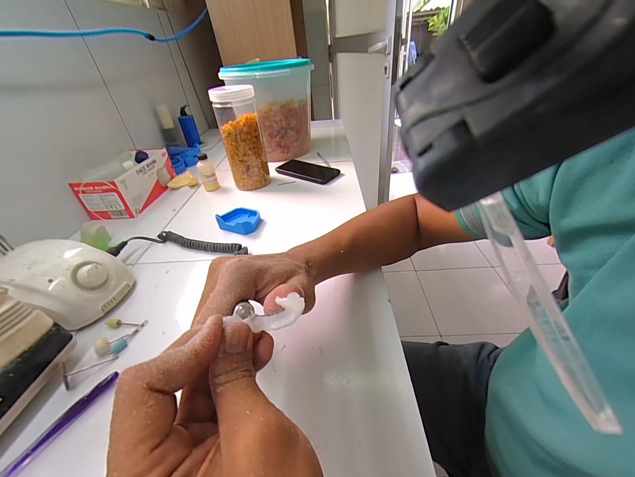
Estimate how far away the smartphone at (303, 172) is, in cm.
69.9
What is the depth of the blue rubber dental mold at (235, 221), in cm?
50.9
